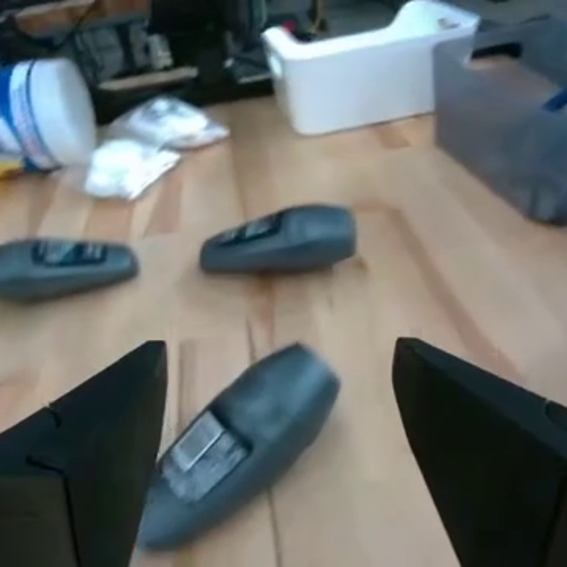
- What's the span of the white packet at column 167, row 123 along its longest direction, in inches? Digits only.
= 4.3
- Q: distance between the white packet at column 167, row 123 and the white plastic bin at column 352, row 79, in inches? Digits only.
= 7.3
- Quick one: depth of the white plastic bin at column 352, row 79, in inches? Digits only.
= 19.3
